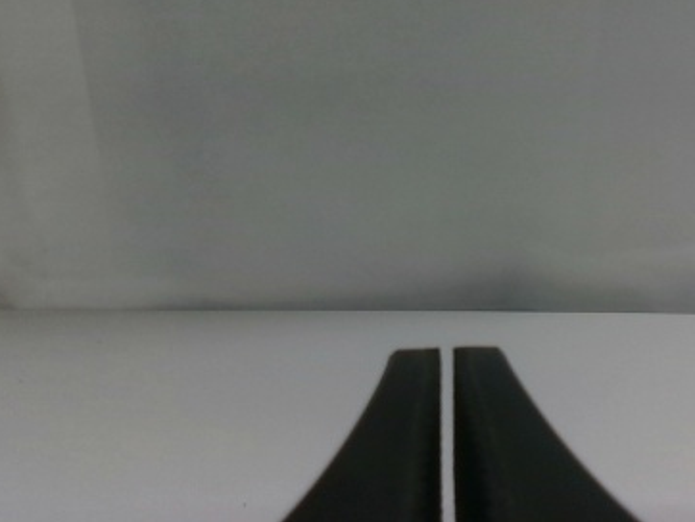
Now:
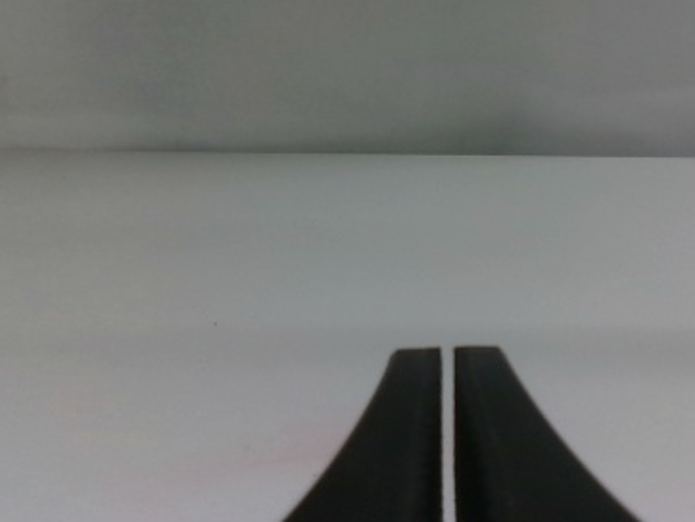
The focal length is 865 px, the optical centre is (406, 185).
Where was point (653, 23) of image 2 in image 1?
[642, 191]
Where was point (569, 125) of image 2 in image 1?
[567, 280]
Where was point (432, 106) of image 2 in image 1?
[440, 265]
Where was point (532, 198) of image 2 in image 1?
[535, 360]
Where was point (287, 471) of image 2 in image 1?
out of view
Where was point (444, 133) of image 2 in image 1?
[451, 288]
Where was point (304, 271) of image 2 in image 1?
[324, 443]
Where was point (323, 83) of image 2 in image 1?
[338, 246]
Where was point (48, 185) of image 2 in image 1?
[84, 348]
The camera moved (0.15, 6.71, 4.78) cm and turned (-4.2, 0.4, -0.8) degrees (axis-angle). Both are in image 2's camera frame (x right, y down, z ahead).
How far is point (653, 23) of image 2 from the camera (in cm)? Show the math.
Match in image 1: (642, 191)
Lens distortion: small
With the camera's turn undone = (642, 191) rotated by (4.2, -0.4, 0.8) degrees = (636, 131)
Disparity in y = 131 - 23 = 108 px
Pixels from centre = 131 - 185 = -54 px
Depth = (focal length * move down - pixels from centre * move ahead) / disparity = (865 * 6.71 - (-54) * 4.78) / 108 = (5804.15 - (-258.12)) / 108 = 6062.27 / 108 = 56.1 cm
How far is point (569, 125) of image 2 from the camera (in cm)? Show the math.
Match in image 1: (567, 280)
Lens distortion: small
With the camera's turn undone = (567, 280) rotated by (4.2, -0.4, 0.8) degrees = (559, 218)
Disparity in y = 218 - 125 = 93 px
Pixels from centre = 218 - 185 = 33 px
Depth = (focal length * move down - pixels from centre * move ahead) / disparity = (865 * 6.71 - 33 * 4.78) / 93 = (5804.15 - 157.74) / 93 = 5646.41 / 93 = 60.7 cm
